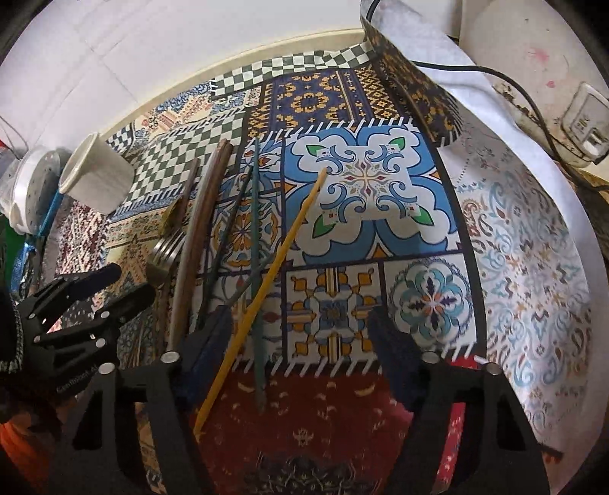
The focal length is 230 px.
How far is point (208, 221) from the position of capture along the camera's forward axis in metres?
0.196

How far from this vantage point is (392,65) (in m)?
0.170

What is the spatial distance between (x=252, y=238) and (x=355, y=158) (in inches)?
4.24

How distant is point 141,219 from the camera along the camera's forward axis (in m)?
0.225

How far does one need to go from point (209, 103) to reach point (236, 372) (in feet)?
1.104

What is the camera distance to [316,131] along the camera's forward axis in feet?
0.663

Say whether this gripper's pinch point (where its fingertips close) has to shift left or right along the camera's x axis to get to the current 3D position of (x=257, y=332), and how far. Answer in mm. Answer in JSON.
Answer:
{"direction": "left", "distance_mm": 29}

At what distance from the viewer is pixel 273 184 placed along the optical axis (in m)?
0.191

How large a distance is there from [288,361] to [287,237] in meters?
0.088

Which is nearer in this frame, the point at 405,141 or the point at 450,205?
the point at 450,205

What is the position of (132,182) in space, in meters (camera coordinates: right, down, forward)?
(-0.230, -0.096, 0.257)

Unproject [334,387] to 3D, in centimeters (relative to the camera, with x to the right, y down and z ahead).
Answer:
(2.3, 8.7, 13.1)

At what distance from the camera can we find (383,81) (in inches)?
8.42

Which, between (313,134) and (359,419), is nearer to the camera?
(359,419)

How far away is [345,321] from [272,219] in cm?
9.4

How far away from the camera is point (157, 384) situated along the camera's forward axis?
2.29 inches

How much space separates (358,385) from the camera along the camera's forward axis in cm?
12.8

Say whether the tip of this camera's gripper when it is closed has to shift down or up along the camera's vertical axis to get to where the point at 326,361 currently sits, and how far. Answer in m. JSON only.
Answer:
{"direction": "down", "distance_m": 0.034}

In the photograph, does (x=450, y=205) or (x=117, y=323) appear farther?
(x=450, y=205)

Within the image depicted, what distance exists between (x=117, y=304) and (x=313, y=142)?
20.7 centimetres

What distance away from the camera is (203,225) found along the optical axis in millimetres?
193

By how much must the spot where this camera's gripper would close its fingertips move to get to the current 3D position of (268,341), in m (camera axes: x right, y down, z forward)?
(-0.021, 0.025, 0.023)

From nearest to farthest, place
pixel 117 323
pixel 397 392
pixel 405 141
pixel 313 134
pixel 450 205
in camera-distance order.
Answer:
pixel 397 392
pixel 117 323
pixel 450 205
pixel 405 141
pixel 313 134

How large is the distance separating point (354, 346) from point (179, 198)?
0.211 m

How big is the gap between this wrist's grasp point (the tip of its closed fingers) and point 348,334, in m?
0.037

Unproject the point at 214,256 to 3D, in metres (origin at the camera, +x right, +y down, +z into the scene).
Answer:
(-0.069, 0.004, 0.184)

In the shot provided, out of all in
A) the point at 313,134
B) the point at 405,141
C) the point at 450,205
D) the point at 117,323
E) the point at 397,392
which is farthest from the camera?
the point at 313,134
